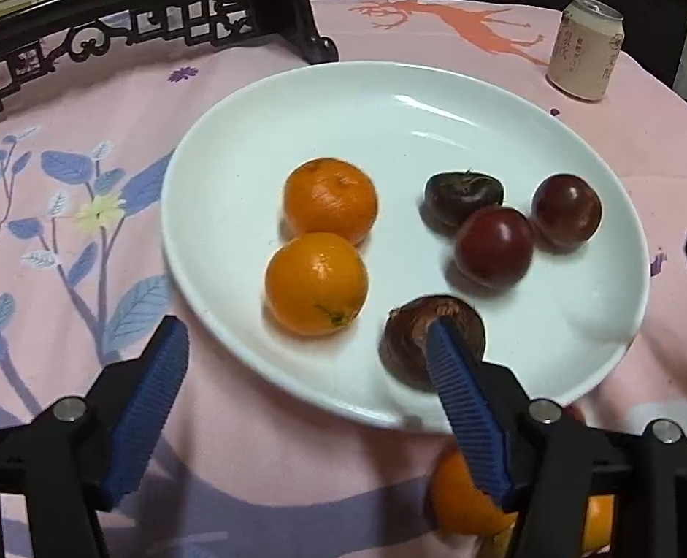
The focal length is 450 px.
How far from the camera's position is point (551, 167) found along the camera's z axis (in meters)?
0.264

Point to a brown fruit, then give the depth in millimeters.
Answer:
[415, 334], 166 millimeters

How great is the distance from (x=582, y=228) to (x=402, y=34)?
0.307 metres

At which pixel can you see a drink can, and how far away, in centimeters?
[585,50], 32.4 centimeters

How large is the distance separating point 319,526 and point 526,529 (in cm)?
11.1

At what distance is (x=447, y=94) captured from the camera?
291 mm

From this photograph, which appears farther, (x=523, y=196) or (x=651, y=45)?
(x=651, y=45)

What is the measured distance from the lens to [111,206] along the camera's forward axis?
228 millimetres

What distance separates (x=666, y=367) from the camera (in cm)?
19.3

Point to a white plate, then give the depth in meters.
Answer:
(379, 108), 0.288 meters

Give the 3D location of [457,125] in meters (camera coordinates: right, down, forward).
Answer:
(0.080, -0.103, 0.288)

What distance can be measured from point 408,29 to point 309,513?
447 millimetres

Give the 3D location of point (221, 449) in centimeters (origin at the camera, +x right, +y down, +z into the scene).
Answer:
(-4.5, 6.7, 16.0)

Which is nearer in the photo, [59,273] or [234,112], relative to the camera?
[59,273]

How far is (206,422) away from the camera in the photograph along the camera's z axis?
165 mm

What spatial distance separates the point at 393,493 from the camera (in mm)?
157

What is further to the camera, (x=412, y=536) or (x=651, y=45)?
(x=651, y=45)

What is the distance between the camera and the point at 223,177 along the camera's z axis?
22.8cm

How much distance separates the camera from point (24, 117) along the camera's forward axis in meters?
0.277

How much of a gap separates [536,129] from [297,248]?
7.87 inches
